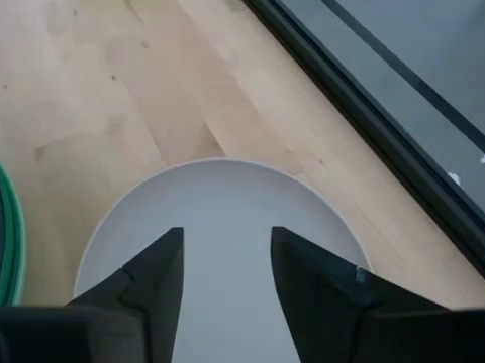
**What's the along-axis gap between the gripper tips and the white plate at <223, 222>? No need to be exact.**
approximately 118 millimetres

